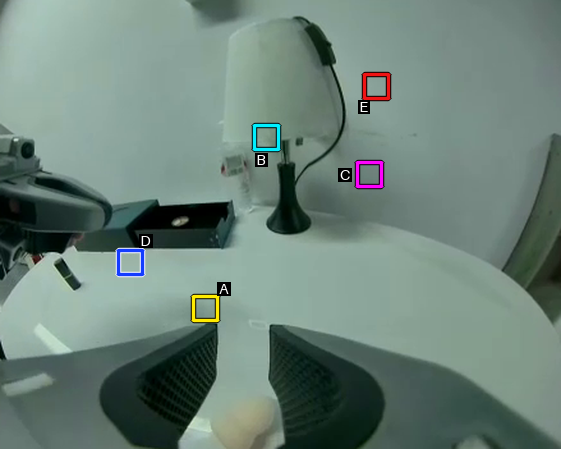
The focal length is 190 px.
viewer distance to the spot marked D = 33 centimeters
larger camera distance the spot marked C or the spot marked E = The spot marked C
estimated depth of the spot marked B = 25 centimeters
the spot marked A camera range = 25 centimeters
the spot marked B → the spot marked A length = 25 centimeters
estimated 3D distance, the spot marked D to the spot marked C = 59 centimeters
